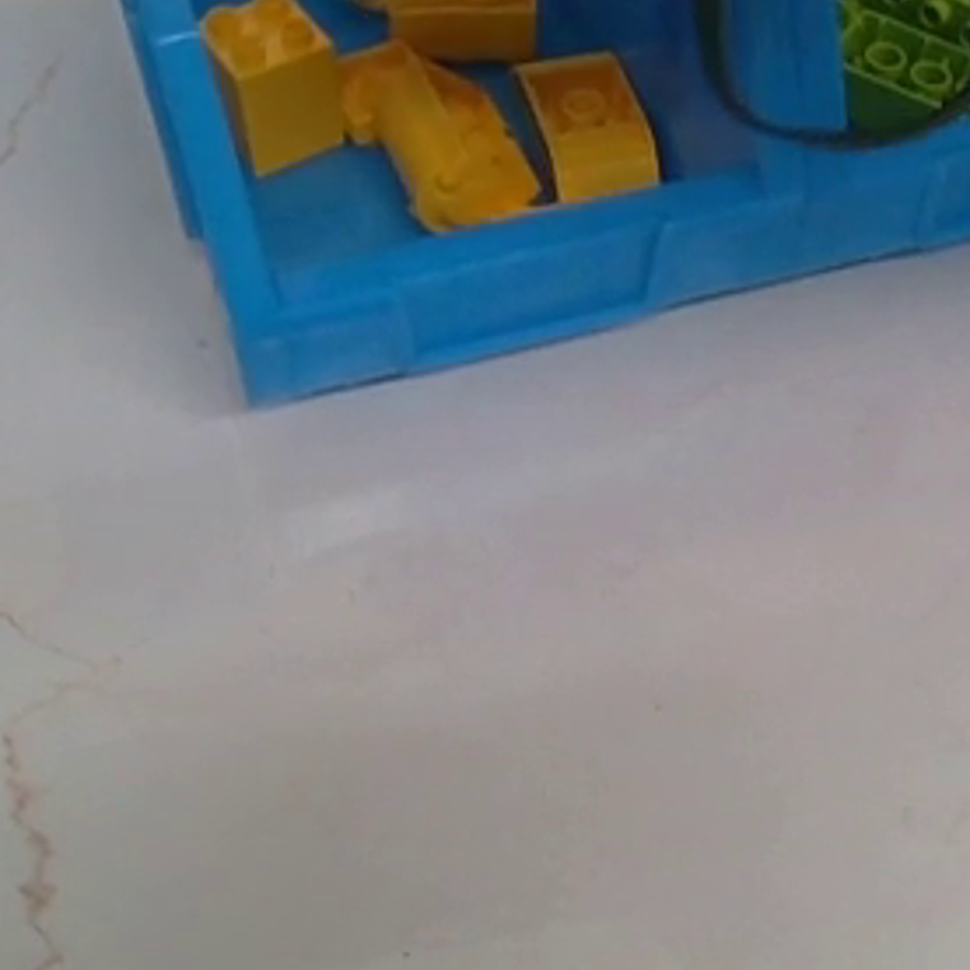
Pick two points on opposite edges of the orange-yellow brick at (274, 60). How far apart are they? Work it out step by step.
True size ≈ 4.8 cm
Edge pixels: (255, 2), (307, 158)
Apparent size = √((307 - 255)² + (158 - 2)²) = 164 px
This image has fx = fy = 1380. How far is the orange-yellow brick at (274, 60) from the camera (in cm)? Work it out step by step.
Distance = focal length × true size / apparent size = 1380 × 4.8 / 164 = 40.4 cm
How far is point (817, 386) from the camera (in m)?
0.392
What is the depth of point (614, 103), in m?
0.426
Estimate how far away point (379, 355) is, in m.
0.354
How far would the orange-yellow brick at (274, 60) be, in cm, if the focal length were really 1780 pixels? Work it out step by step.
Distance = focal length × true size / apparent size = 1780 × 4.8 / 164 = 52.1 cm
